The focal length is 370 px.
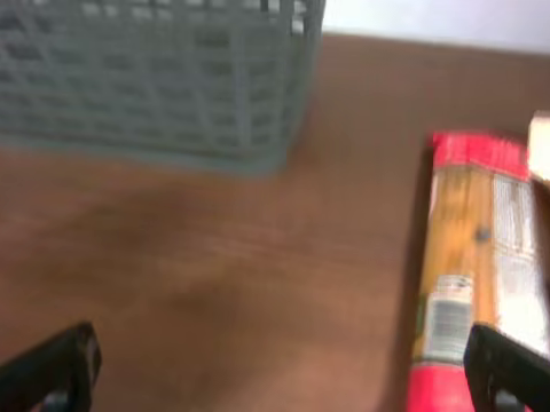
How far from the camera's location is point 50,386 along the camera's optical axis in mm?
77

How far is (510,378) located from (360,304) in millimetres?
204

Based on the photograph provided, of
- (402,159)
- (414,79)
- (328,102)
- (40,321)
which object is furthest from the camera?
(414,79)

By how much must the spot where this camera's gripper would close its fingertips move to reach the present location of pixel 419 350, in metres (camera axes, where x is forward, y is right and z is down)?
(0.136, 0.089, 0.056)

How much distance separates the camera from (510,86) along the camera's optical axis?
46.8 centimetres

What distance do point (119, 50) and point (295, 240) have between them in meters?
0.193

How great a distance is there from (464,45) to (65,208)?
56.8cm

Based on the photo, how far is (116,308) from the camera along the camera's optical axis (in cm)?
27.6

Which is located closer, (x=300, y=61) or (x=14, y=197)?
(x=300, y=61)

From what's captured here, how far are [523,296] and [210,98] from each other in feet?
0.859

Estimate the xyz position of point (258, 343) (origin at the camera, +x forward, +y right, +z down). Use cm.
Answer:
(25.8, -1.1, 9.6)

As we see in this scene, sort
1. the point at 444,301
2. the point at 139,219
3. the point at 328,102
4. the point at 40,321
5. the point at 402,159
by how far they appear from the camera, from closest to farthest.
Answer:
the point at 444,301
the point at 40,321
the point at 139,219
the point at 402,159
the point at 328,102

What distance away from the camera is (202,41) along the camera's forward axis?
24.1 centimetres

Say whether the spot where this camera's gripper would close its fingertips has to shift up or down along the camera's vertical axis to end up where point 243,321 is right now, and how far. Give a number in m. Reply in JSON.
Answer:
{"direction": "down", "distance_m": 0.048}

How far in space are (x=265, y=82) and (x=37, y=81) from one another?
18.6 centimetres

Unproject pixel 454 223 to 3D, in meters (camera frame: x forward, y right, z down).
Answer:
(0.284, 0.139, 0.014)

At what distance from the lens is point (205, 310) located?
274 mm

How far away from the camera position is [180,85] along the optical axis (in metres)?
0.274

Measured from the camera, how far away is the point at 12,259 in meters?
0.304

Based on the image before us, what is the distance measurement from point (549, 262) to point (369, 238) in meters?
0.147

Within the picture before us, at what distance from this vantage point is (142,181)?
14.16 inches

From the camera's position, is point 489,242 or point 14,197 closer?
point 489,242

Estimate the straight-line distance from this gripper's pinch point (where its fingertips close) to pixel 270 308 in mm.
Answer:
184

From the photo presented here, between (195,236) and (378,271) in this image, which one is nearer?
(378,271)

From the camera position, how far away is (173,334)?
263 mm

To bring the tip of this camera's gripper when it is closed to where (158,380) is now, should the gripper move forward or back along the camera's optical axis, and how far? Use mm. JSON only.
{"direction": "forward", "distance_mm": 148}

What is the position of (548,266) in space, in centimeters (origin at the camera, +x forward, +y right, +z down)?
(29.5, 22.3, 4.9)
